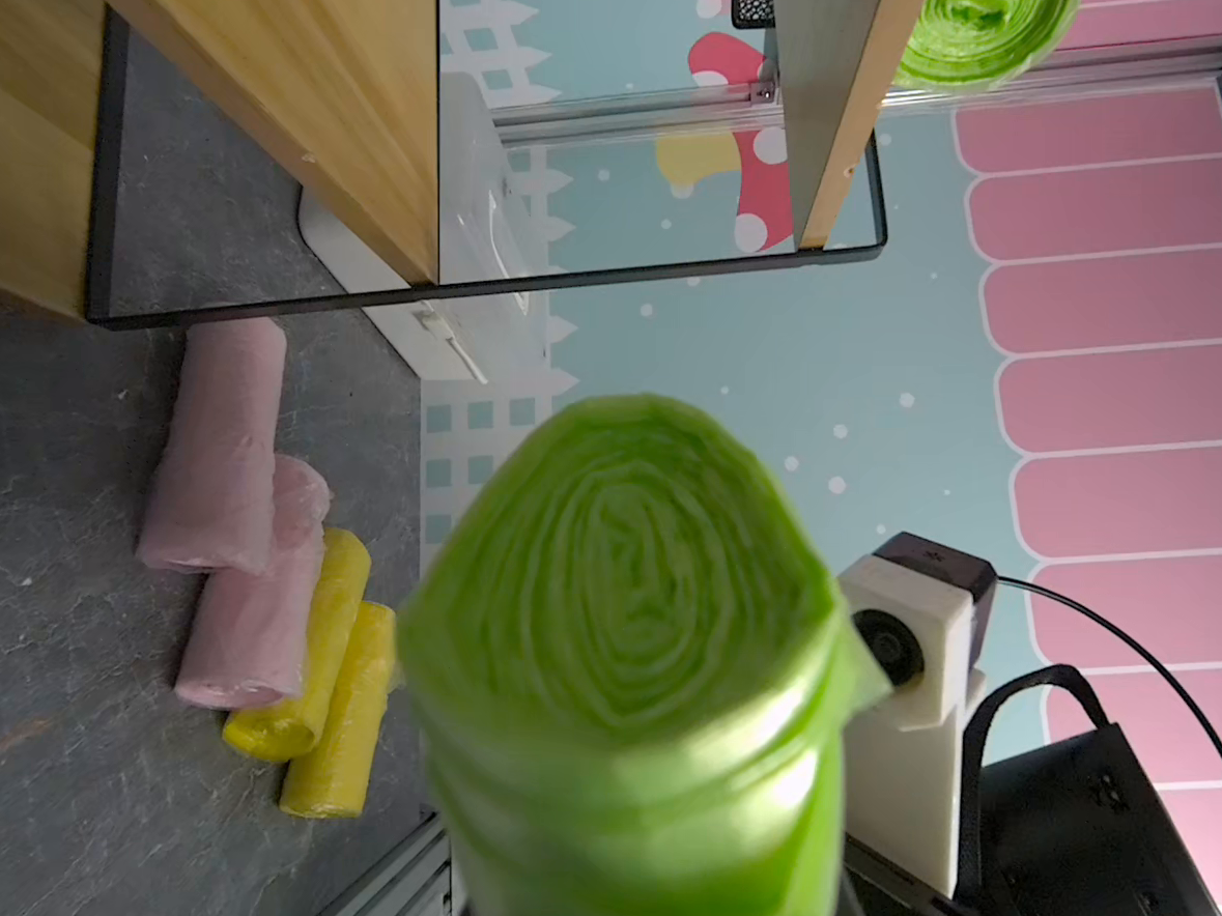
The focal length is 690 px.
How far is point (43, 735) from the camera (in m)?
0.29
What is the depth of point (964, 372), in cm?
75.5
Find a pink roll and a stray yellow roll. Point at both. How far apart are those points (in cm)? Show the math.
Pink roll: at (208, 519), depth ≈ 34.4 cm
Stray yellow roll: at (325, 782), depth ≈ 43.3 cm
Difference across the image ≈ 16.5 cm
Depth difference = 43.3 - 34.4 = 8.9 cm
Distance = √(difference across the image² + depth difference²) = √(16.5² + 8.9²) = 18.7 cm
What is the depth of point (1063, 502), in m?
0.72
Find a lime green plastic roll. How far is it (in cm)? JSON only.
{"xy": [1003, 1], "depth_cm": 18.9}
